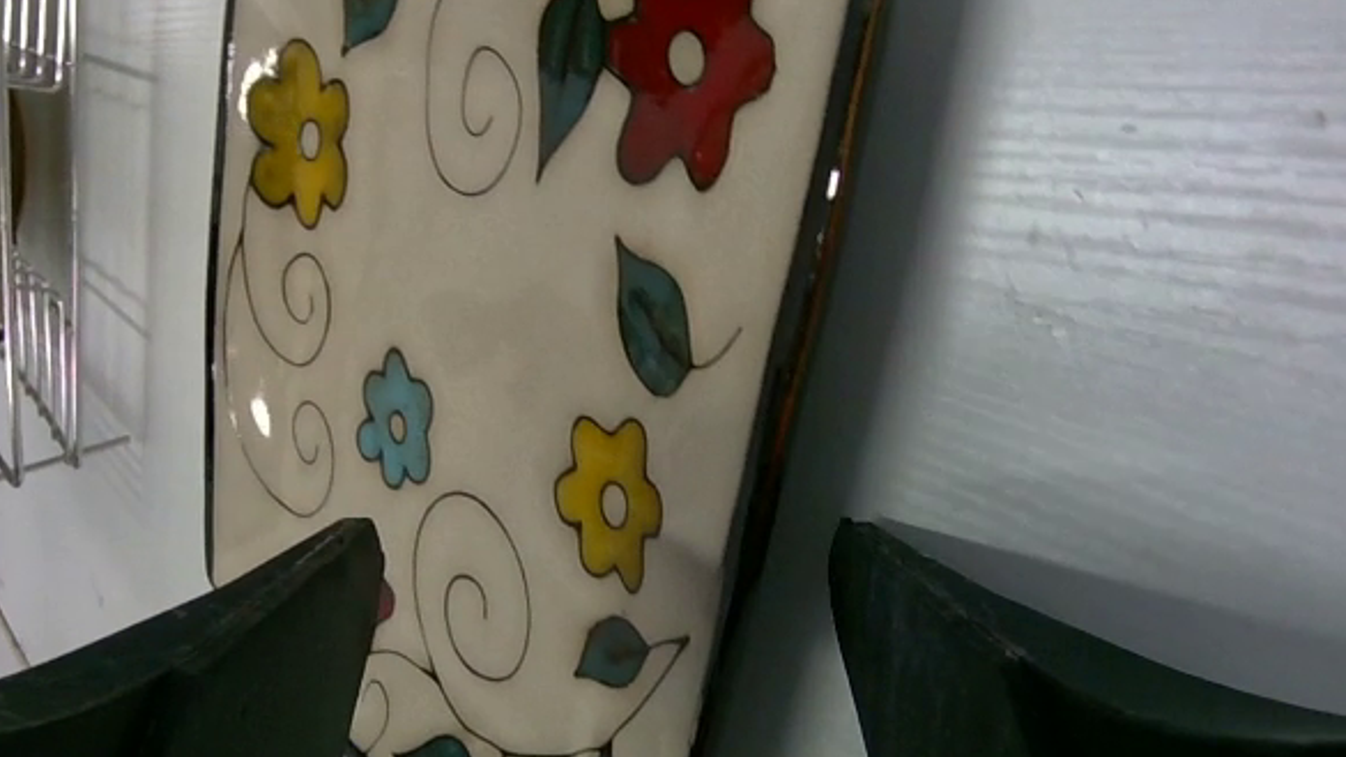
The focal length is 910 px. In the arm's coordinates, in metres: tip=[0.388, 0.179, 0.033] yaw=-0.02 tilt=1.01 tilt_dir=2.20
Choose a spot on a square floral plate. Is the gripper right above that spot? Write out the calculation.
Square floral plate: at (534, 141)
Where the gripper would land: (662, 524)
Gap right in the picture ≈ -0.036 m
Gap up in the picture ≈ 0.070 m
Picture right, in the arm's axes = (cos(yaw), sin(yaw)) = (cos(-0.02), sin(-0.02)) = (1.000, -0.020)
Picture up, in the arm's axes = (-sin(yaw), cos(yaw)) = (0.020, 1.000)
Move = gap right * picture right + gap up * picture up = -0.036 * (1.000, -0.020) + 0.070 * (0.020, 1.000) = (-0.035, 0.071) m
Target = tip + move = (0.388, 0.179) + (-0.035, 0.071) = (0.353, 0.250) m
Distance to move = sqrt((-0.035)^2 + 0.071^2) = 0.079 m
Lined up (within 0.02 m)? 0.079 >= 0.02, so no
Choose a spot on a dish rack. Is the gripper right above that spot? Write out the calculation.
Dish rack: at (35, 272)
Where the gripper would land: (662, 524)
Gap right in the picture ≈ -0.430 m
Gap up in the picture ≈ 0.057 m
Picture right, in the arm's axes = (cos(yaw), sin(yaw)) = (cos(-0.02), sin(-0.02)) = (1.000, -0.020)
Picture up, in the arm's axes = (-sin(yaw), cos(yaw)) = (0.020, 1.000)
Move = gap right * picture right + gap up * picture up = -0.430 * (1.000, -0.020) + 0.057 * (0.020, 1.000) = (-0.429, 0.066) m
Target = tip + move = (0.388, 0.179) + (-0.429, 0.066) = (-0.041, 0.245) m
Distance to move = sqrt((-0.429)^2 + 0.066^2) = 0.434 m
Lined up (within 0.02 m)? 0.434 >= 0.02, so no
